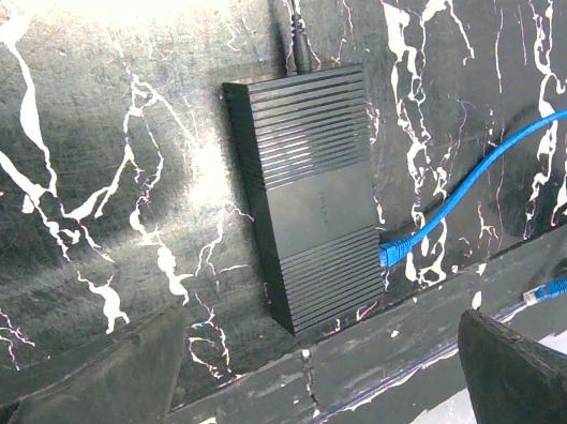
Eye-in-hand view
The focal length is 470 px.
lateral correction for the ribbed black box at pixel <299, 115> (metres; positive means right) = -0.011
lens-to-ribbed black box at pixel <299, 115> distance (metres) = 0.225
